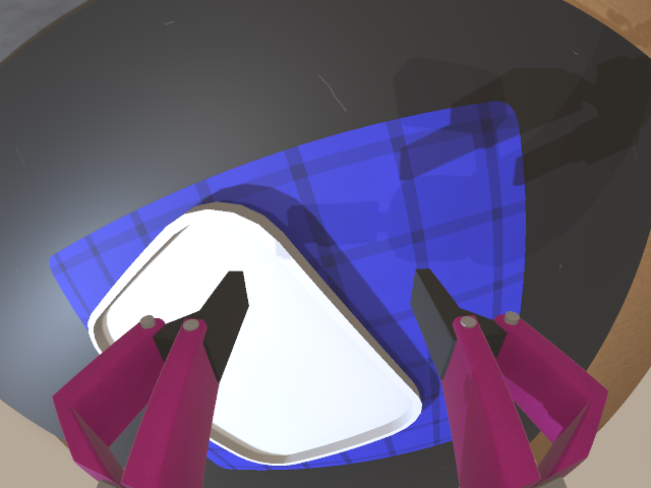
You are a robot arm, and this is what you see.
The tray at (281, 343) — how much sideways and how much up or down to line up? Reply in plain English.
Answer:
1.3 in to the left and 3.2 in down should do it.
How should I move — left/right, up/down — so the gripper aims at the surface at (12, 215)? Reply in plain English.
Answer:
11.4 in to the left and 0.9 in up, then it's aligned.
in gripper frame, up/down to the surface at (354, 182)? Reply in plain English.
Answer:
Jog 1.1 in up.
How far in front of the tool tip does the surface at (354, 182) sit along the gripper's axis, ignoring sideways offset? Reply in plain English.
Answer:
2.3 in or so.
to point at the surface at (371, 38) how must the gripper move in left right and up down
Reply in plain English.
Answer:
0.8 in to the right and 4.2 in up in the gripper frame.
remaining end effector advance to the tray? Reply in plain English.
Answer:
2.2 in or so.
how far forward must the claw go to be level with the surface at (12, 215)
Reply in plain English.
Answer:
2.2 in.
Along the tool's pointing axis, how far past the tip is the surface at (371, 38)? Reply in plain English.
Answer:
The surface at (371, 38): 2.3 in.
